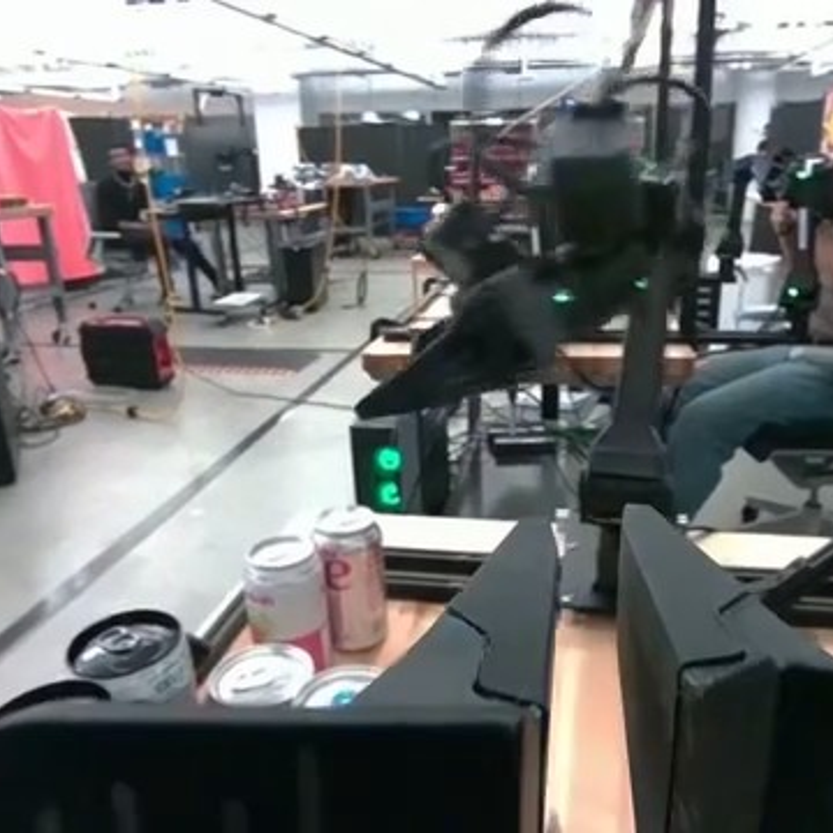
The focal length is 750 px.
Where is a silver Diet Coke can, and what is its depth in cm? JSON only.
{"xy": [283, 591], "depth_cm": 60.5}
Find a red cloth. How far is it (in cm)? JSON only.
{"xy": [21, 137], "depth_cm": 463.0}
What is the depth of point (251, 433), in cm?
378.0
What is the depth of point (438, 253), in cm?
47.9
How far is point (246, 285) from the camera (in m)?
6.054
